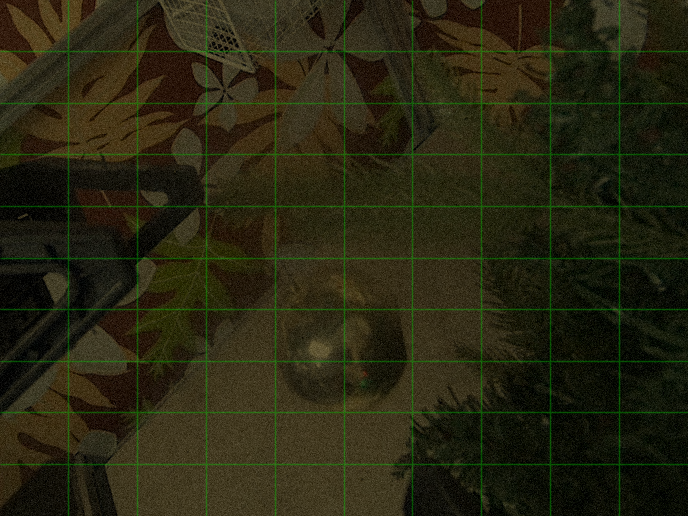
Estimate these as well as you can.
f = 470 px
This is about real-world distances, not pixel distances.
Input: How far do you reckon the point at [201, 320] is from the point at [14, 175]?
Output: Looks like 0.543 m.
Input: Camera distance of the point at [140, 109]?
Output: The point at [140, 109] sits about 0.523 m away.
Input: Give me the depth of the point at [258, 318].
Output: Around 0.669 m.
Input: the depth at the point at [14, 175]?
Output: 0.169 m or so.
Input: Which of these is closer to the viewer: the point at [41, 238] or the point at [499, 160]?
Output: The point at [41, 238] is the nearer one.
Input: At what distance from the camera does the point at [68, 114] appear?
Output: It's 0.469 m away.
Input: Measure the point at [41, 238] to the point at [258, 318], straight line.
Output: It comes to 0.584 m.
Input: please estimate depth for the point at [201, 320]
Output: Approximately 0.693 m.
